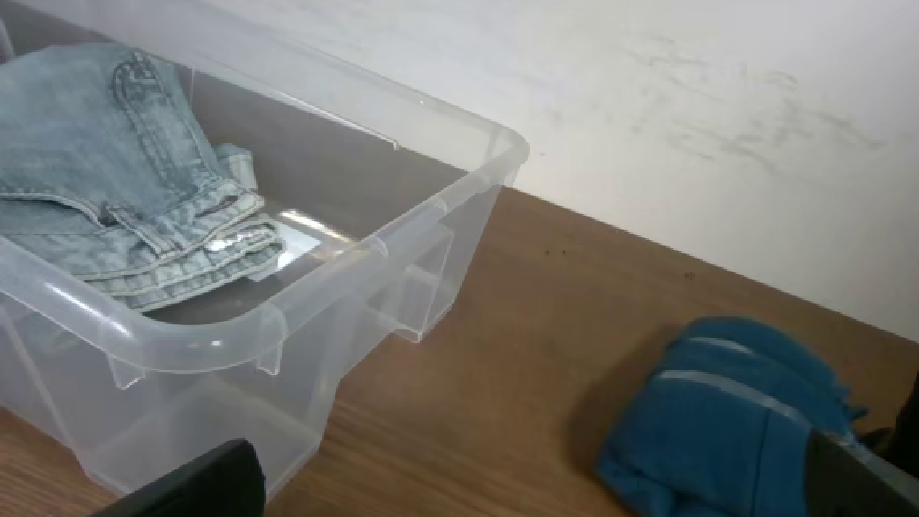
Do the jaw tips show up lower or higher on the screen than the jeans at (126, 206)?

Lower

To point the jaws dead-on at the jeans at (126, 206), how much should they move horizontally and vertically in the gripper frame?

25.4 centimetres to the left; 2.8 centimetres down

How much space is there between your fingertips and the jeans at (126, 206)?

About 36.0 centimetres

